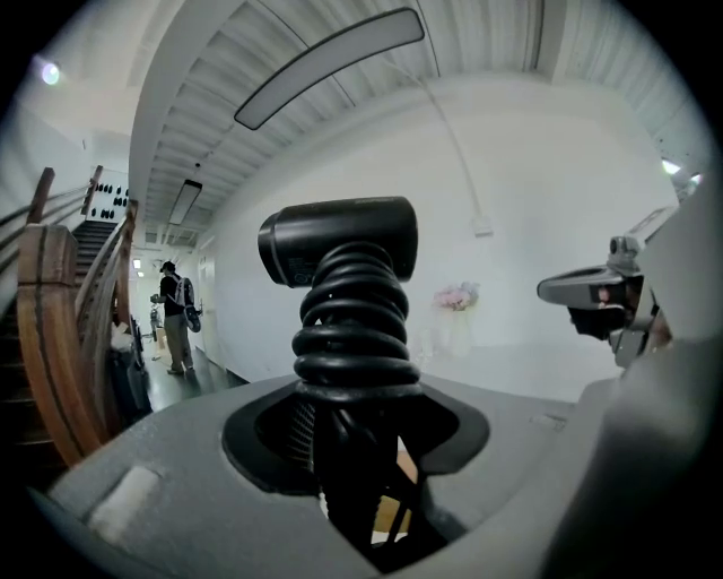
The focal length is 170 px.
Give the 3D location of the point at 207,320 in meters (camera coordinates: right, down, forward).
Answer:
(-2.622, 0.584, 2.344)

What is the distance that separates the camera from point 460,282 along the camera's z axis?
75.3 centimetres

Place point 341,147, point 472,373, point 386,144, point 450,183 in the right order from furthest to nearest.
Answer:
point 341,147 → point 386,144 → point 450,183 → point 472,373

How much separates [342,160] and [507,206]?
1.071 m

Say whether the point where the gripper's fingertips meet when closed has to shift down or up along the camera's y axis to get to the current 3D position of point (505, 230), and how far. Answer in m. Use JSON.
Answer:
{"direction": "up", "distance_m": 0.324}

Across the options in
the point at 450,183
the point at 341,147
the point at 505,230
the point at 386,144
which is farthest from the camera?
the point at 341,147

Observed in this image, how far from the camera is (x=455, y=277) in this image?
76.2cm

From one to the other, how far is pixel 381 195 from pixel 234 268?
1845 mm

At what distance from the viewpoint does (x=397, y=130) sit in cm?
86.2

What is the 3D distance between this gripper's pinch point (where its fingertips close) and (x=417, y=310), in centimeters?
80.2

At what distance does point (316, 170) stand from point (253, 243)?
3.170 ft

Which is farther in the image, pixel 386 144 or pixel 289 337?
pixel 289 337

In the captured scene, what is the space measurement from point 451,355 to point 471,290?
0.300 metres

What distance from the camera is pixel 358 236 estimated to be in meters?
0.121

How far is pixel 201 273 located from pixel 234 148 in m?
2.373

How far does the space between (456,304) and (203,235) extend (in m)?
3.861

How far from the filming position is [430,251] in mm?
815

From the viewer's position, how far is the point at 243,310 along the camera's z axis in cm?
167.4

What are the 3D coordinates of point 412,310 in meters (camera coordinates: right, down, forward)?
(0.282, 0.123, 0.863)

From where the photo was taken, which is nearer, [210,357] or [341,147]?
[341,147]

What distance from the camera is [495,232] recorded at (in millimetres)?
667

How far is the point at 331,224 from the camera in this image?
122 millimetres

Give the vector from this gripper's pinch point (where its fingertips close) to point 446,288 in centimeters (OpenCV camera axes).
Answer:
(37.3, -4.4, 58.1)

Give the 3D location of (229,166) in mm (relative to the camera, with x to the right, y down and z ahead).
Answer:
(-1463, -1364, 1412)

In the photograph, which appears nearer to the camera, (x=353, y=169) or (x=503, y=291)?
(x=503, y=291)

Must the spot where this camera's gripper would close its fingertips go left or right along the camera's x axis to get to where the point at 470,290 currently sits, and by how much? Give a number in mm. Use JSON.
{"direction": "right", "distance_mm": 435}

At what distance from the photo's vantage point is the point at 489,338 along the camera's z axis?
68.2 cm
